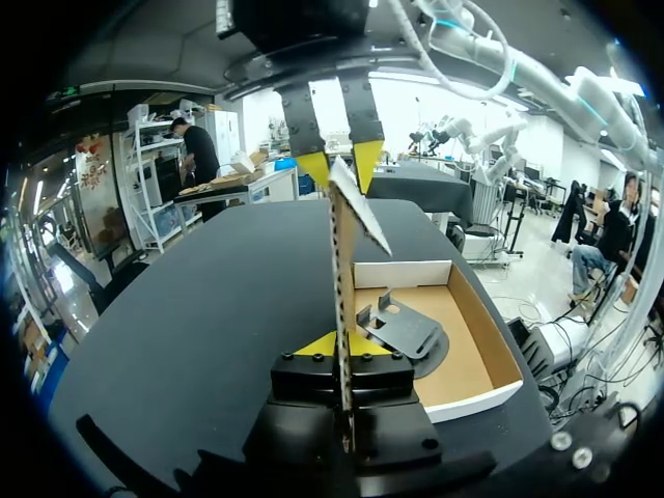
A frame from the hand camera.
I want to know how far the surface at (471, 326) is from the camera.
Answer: 21.7 centimeters
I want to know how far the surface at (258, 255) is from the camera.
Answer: 40.9 centimeters
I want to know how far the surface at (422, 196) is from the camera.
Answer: 112.0 centimeters
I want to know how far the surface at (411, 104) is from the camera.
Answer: 357.6 centimeters
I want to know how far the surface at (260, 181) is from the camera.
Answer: 139.1 centimeters
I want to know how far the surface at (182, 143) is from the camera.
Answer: 232.8 centimeters
